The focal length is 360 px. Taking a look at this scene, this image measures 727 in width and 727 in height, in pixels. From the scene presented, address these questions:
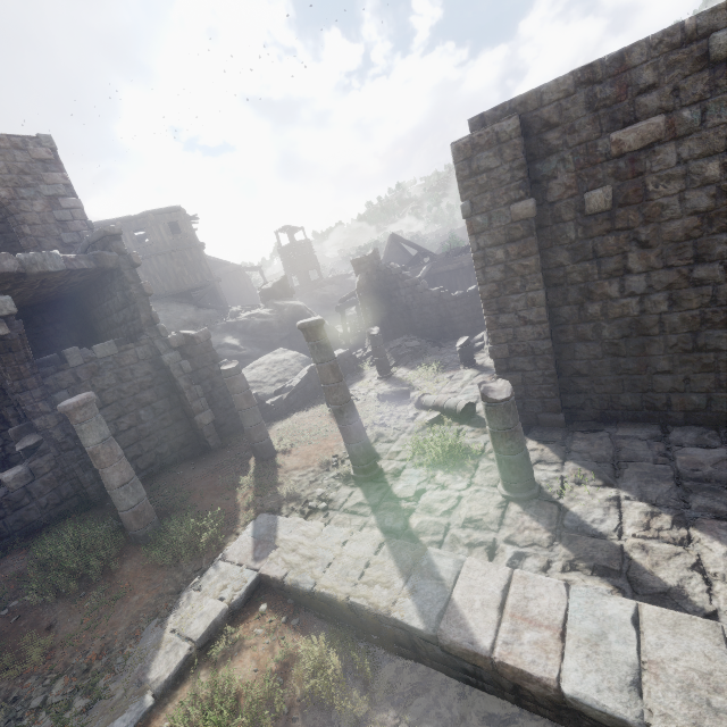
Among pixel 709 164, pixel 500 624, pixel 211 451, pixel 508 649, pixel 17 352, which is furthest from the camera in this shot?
pixel 211 451

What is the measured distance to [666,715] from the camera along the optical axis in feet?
10.4

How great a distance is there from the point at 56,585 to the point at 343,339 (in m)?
22.5

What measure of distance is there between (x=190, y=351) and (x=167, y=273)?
749 inches

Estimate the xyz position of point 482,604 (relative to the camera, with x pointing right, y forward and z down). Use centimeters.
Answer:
(148, 455, 302)

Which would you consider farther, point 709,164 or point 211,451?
point 211,451

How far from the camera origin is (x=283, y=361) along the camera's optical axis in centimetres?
1912

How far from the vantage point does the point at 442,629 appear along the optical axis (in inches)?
173

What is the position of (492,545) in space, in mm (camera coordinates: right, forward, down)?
(2045, 5766, 2892)

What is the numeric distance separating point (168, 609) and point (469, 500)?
564 cm

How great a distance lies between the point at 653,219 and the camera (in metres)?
6.45

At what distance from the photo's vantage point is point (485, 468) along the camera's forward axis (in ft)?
25.3

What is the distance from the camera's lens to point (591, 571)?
4.91 meters

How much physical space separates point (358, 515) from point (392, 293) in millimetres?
14969

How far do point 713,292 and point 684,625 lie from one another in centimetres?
554

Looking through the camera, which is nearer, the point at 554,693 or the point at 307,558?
the point at 554,693

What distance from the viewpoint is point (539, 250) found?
736cm

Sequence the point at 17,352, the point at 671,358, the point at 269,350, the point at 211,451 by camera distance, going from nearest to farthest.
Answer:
the point at 671,358, the point at 17,352, the point at 211,451, the point at 269,350

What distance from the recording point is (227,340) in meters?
22.5

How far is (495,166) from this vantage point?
7027 millimetres

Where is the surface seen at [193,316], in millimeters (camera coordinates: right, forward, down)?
(-12395, 26531, -3441)

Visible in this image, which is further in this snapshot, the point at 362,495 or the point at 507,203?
the point at 362,495

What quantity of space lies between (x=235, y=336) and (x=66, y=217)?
11031 mm
